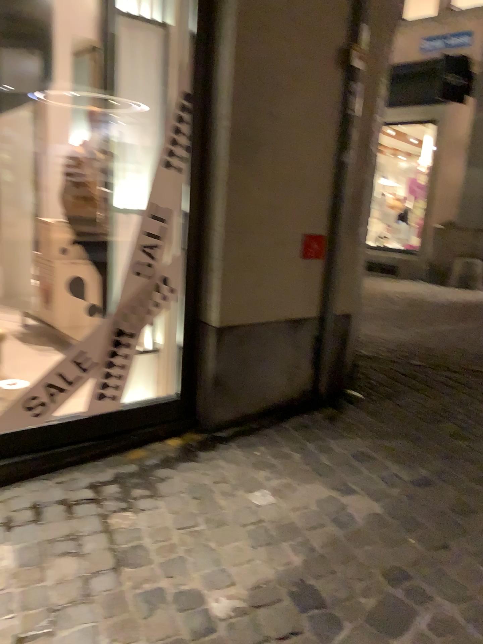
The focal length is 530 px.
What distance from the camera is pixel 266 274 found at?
8.54 feet

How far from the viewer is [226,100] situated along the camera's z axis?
88.4 inches

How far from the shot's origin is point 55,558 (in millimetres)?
1698

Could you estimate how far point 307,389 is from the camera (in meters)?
2.91

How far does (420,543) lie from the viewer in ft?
5.86

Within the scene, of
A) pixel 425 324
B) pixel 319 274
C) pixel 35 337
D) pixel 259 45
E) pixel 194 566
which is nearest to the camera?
pixel 194 566

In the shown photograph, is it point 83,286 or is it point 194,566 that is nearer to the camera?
point 194,566

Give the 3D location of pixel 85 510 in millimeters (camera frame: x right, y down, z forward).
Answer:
(-558, 705, 1925)

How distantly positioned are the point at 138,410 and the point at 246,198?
109 centimetres

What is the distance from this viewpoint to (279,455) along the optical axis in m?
2.33

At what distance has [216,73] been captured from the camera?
2.21 m

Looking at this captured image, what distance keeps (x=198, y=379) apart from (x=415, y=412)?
3.59 ft

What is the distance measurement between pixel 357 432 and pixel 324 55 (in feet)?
5.86

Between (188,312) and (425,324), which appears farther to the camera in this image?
(425,324)

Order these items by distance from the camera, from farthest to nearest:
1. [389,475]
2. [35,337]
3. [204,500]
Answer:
[35,337] > [389,475] > [204,500]

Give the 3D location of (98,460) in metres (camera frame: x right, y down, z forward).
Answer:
(-0.60, 0.62, 2.27)

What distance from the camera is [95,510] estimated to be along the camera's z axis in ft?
6.33

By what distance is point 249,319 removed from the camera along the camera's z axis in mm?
2598

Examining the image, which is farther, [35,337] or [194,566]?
[35,337]

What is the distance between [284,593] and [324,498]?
50cm

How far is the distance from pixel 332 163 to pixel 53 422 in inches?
70.9

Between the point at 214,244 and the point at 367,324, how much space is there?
2316 mm

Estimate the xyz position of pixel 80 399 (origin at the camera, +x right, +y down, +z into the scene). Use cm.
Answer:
(-68, 36, 229)
